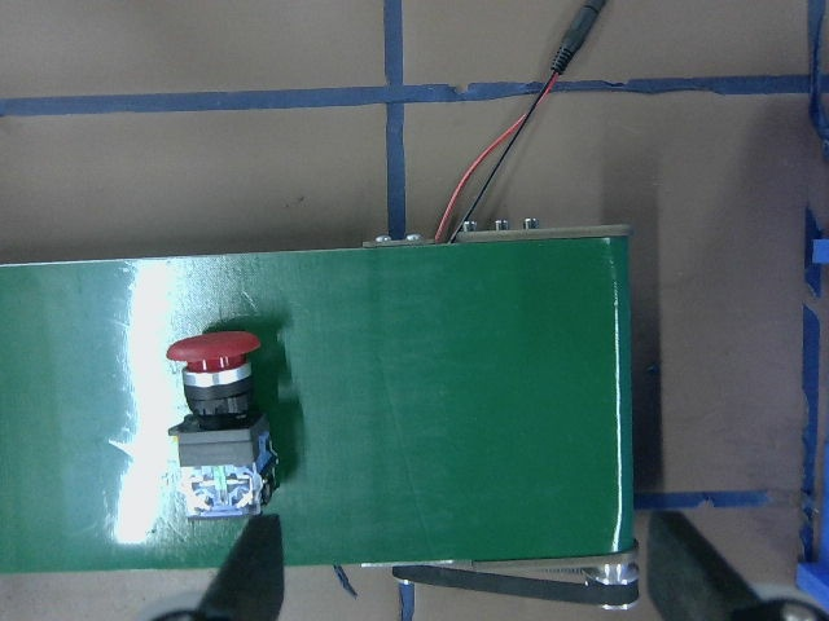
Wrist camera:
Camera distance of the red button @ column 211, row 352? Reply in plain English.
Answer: Roughly 0.270 m from the viewpoint.
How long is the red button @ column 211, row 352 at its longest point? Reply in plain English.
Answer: Roughly 0.038 m at its longest.
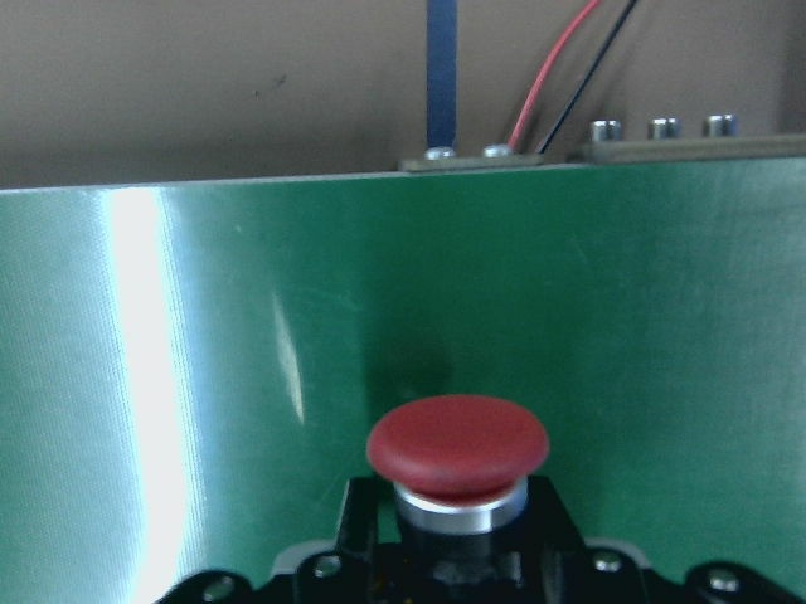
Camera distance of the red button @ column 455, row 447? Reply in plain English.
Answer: Roughly 0.130 m from the viewpoint.
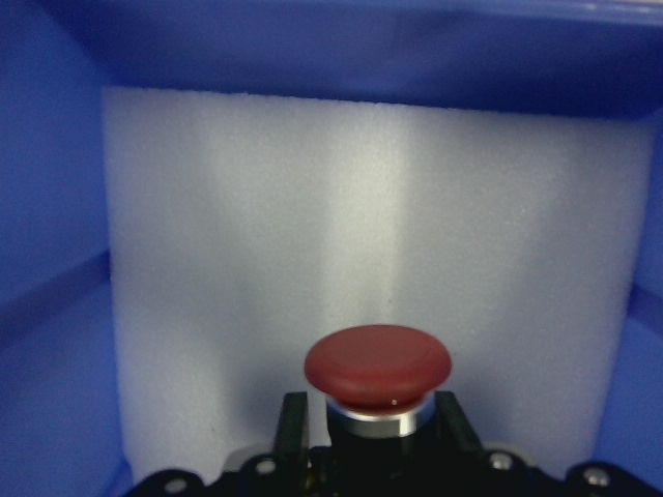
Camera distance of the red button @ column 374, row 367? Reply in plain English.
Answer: Roughly 0.135 m from the viewpoint.
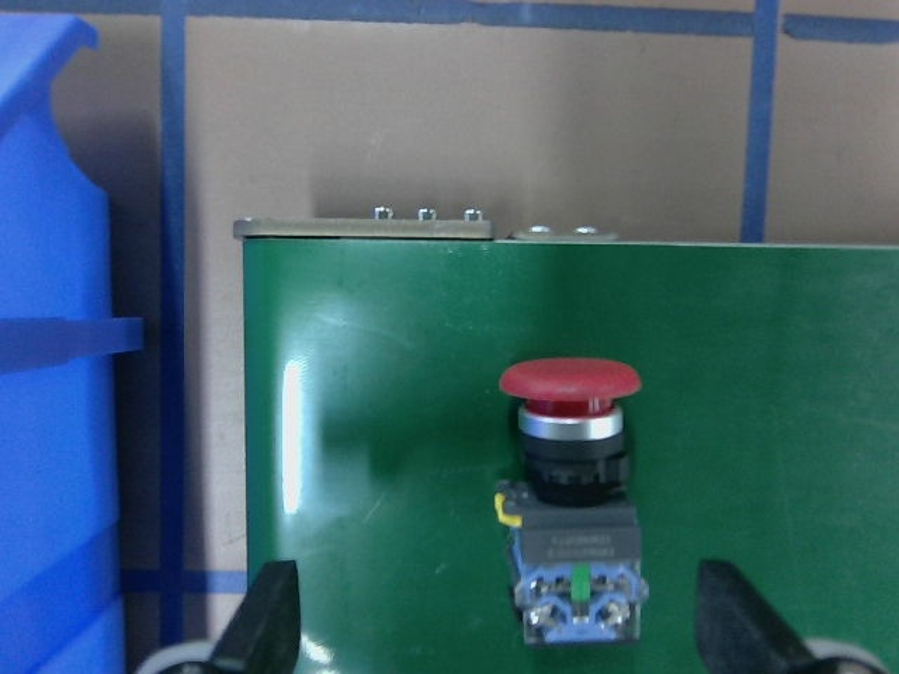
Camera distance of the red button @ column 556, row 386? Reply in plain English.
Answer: Roughly 0.195 m from the viewpoint.
